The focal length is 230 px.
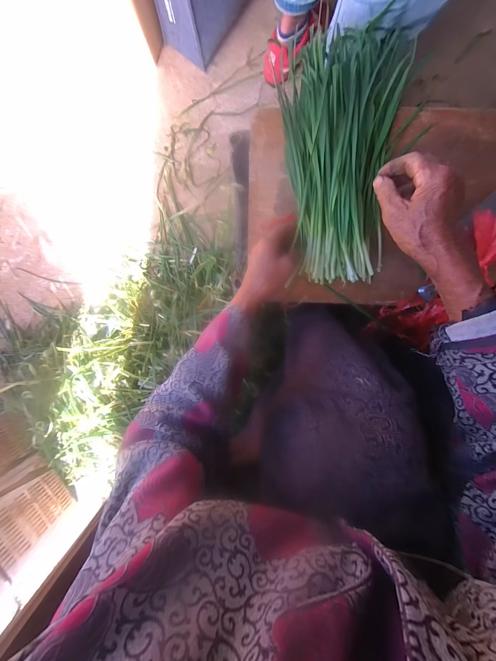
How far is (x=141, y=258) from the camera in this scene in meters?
0.72

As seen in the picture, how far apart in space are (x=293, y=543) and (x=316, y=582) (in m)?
0.05

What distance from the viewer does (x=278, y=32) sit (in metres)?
0.59

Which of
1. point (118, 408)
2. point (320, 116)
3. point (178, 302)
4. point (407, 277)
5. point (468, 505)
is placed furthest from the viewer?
point (178, 302)

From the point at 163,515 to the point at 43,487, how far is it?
862 millimetres

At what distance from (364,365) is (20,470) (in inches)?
38.92

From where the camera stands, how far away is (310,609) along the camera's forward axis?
0.14 meters

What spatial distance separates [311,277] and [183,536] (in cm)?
38.8

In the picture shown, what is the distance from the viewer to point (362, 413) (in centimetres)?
27.6

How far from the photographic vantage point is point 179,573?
16.1 cm

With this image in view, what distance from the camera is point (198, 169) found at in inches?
27.95

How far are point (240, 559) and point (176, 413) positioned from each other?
0.16m

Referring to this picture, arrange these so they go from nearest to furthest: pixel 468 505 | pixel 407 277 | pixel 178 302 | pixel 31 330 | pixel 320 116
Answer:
pixel 468 505, pixel 320 116, pixel 407 277, pixel 178 302, pixel 31 330

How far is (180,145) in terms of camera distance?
0.71m

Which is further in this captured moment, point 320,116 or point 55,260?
point 55,260

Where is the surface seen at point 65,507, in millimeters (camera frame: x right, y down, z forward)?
(-593, 577, 741)

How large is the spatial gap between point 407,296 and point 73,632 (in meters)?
0.55

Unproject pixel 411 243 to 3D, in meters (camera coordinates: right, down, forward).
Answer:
(0.190, -0.102, 0.266)

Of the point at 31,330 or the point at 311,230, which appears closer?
the point at 311,230

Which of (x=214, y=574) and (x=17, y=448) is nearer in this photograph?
(x=214, y=574)

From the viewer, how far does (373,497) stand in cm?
24.5

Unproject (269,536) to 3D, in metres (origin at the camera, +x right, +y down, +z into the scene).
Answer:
(0.020, 0.194, 0.214)

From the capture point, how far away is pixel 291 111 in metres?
0.41
